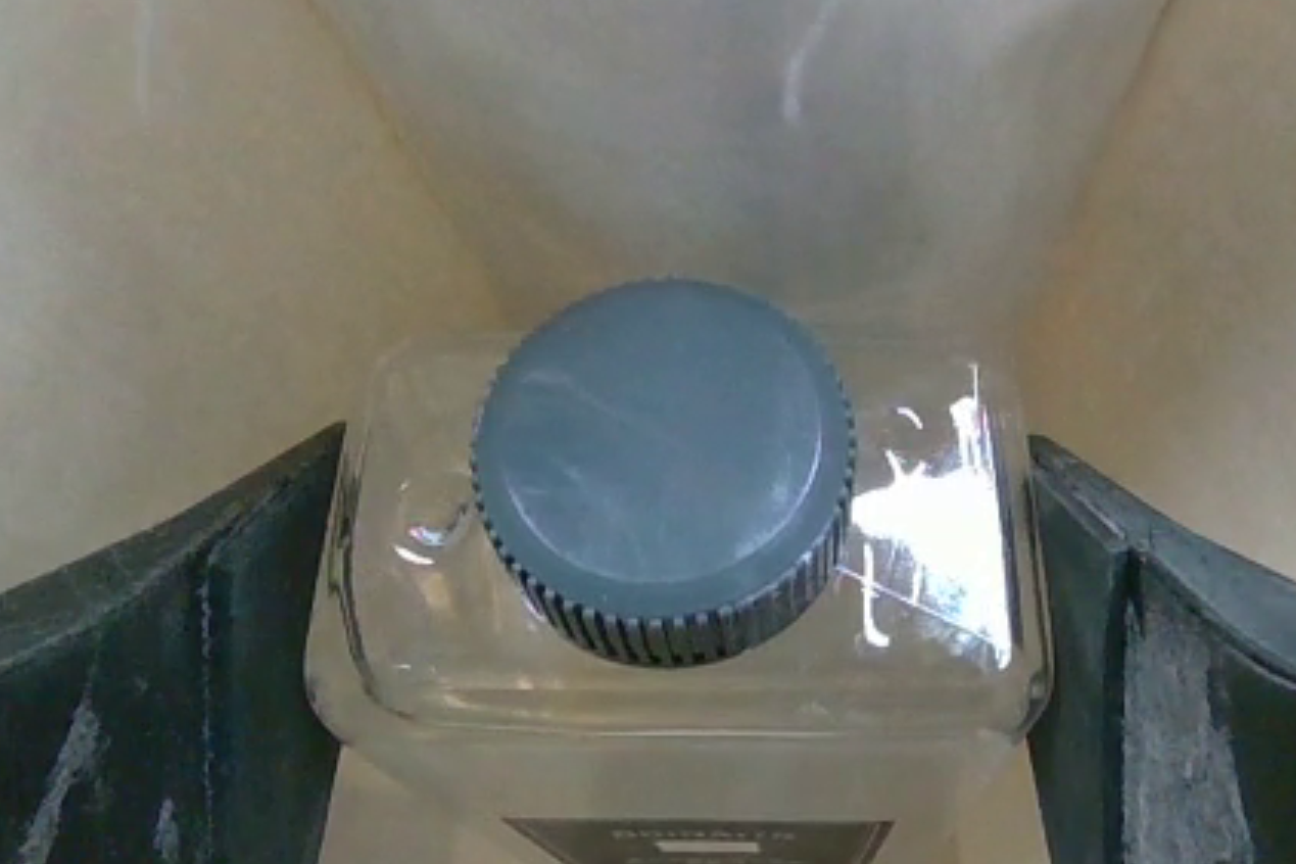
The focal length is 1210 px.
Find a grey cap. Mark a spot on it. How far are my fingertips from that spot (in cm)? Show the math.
Where the fingertips would meet: pixel (715, 446), depth: about 14.9 cm
Grey cap: pixel (666, 427), depth: about 11.1 cm
Forward = object depth - fingertip depth = 11.1 - 14.9 = -3.8 cm
Right of the fingertips: about -0.4 cm
Down from the fingertips: about -0.6 cm
Distance = sqrt(forward^2 + right^2 + down^2) = sqrt((-3.8)^2 + (-0.4)^2 + (-0.6)^2) = 3.9 cm
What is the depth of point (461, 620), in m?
0.117
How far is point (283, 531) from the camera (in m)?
0.111
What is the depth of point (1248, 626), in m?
0.086
